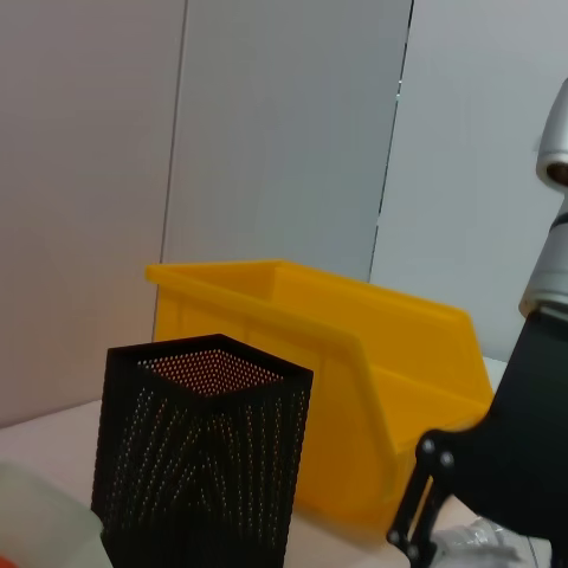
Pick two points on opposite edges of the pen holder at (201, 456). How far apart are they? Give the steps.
Physical span: about 9.7 cm
Edges: (97, 443), (298, 465)
Apparent span = sqrt((298 - 97)^2 + (465 - 443)^2) = 202 px
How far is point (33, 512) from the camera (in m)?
0.310
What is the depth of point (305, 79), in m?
0.734
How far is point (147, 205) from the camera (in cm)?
57.3
